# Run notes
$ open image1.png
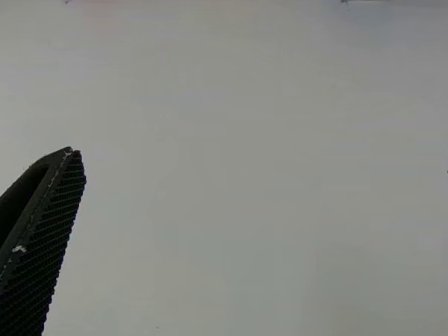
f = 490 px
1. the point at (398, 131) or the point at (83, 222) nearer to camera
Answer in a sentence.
It looks like the point at (83, 222) is nearer.
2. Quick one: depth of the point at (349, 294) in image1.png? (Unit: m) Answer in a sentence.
The camera is 0.240 metres from the point at (349, 294) in image1.png.
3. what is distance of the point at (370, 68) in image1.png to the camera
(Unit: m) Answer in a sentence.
It's 0.400 metres away.
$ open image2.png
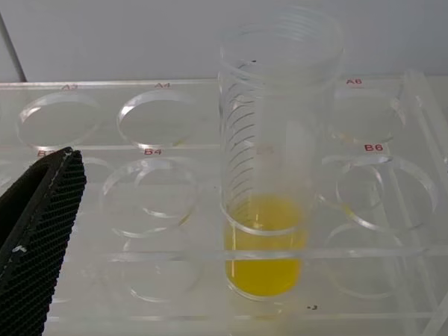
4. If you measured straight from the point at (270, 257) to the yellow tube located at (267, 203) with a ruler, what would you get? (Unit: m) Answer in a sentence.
I get 0.024 metres.
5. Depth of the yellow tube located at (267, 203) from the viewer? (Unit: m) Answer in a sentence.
It's 0.164 metres away.
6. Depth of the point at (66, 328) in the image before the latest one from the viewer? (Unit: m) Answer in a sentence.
The camera is 0.231 metres from the point at (66, 328) in the image before the latest one.
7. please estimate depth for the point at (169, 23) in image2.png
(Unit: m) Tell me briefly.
0.284 metres, roughly.
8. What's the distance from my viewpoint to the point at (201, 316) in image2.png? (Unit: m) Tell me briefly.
Estimated at 0.195 metres.
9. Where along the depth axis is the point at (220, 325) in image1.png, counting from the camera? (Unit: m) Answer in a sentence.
The depth is 0.231 metres.
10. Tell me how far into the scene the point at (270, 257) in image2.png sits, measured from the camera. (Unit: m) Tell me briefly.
Looks like 0.145 metres.
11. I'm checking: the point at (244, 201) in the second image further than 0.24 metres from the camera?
No.
